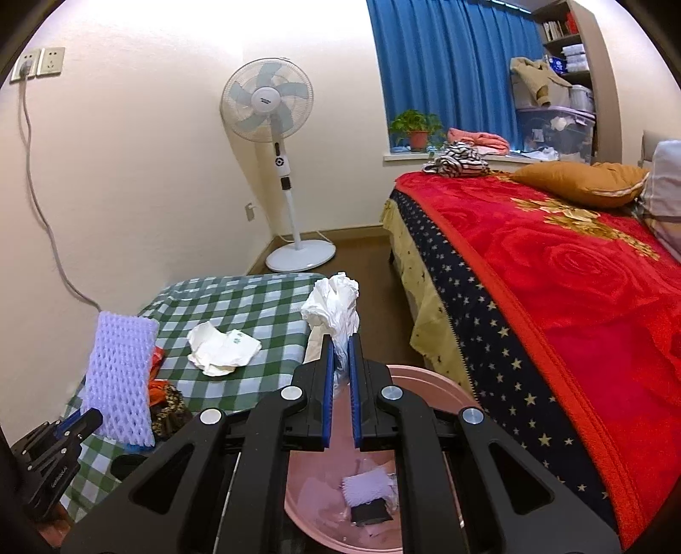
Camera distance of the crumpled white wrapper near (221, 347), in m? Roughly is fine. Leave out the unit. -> 0.38
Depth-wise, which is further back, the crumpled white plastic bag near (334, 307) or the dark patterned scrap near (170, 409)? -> dark patterned scrap
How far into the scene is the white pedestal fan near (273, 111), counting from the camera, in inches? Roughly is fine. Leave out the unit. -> 39
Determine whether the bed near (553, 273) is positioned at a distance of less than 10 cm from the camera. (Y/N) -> N.
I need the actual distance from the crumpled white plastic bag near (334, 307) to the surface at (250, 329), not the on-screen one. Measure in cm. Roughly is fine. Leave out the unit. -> 35
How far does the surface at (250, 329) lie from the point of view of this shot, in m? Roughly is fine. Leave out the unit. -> 0.44
